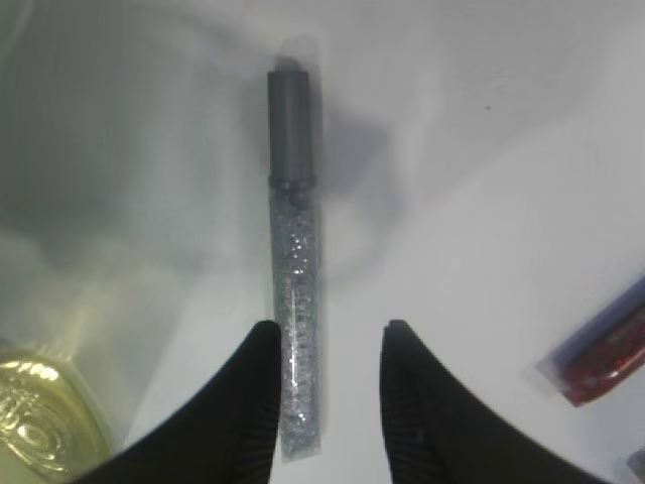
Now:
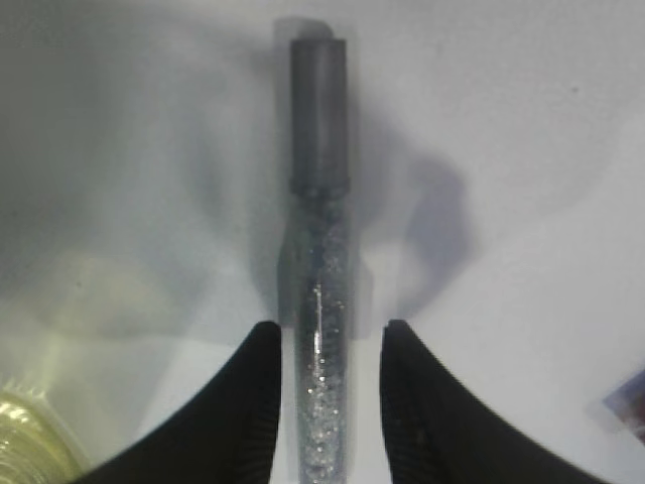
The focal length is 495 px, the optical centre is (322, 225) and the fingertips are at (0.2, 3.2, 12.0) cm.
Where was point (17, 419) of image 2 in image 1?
[47, 379]
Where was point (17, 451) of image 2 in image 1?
[47, 406]
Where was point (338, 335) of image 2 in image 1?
[310, 303]
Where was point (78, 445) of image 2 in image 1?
[96, 403]
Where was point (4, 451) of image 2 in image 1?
[34, 404]
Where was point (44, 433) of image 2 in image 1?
[69, 391]
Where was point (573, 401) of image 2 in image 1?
[511, 365]
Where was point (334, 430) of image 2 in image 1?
[307, 383]
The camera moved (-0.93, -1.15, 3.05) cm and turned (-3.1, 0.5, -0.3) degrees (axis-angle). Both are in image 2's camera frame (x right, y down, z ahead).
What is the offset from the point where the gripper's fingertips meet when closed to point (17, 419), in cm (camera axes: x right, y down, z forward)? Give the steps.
Same point in image 1: (47, 379)
Lens distortion: small
With the camera's turn undone = (47, 379) rotated by (3.1, -0.5, 0.3) degrees = (45, 349)
Parallax in y = 349 - 419 = -70 px
Pixels from centre = 349 - 225 = 124 px
Depth = (focal length · move down - pixels from centre · move ahead) / parallax = (495 · (-1.15) - 124 · 3.05) / (-70) = (-569.25 - 378.2) / (-70) = -947.45 / (-70) = 13.5 cm
Right of the camera = (x - centre x) · depth / focal length = (17 - 322) · 13.5 / 495 = -8.3 cm
Down from the camera = (y - centre y) · depth / focal length = (419 - 225) · 13.5 / 495 = 5.3 cm
Offset = (right, down, depth) - fingertips = (-8.3, 5.3, 13.5) - (0.2, 3.2, 12.0) = (-8.5, 2.1, 1.5) cm
If I closed now, would that point be between the fingertips? no
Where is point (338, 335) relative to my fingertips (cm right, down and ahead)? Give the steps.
Same point in image 1: (310, 303)
Lens distortion: small
With the camera's turn undone = (310, 303) rotated by (3.1, -0.5, 0.3) degrees = (305, 276)
Parallax in y = 276 - 335 = -59 px
Pixels from centre = 276 - 225 = 51 px
Depth = (focal length · move down - pixels from centre · move ahead) / parallax = (495 · (-1.15) - 51 · 3.05) / (-59) = (-569.25 - 155.55) / (-59) = -724.8 / (-59) = 12.3 cm
Right of the camera = (x - centre x) · depth / focal length = (338 - 322) · 12.3 / 495 = 0.4 cm
Down from the camera = (y - centre y) · depth / focal length = (335 - 225) · 12.3 / 495 = 2.7 cm
Offset = (right, down, depth) - fingertips = (0.4, 2.7, 12.3) - (0.2, 3.2, 12.0) = (0.2, -0.5, 0.3) cm
If I closed now, would that point be between the fingertips? yes
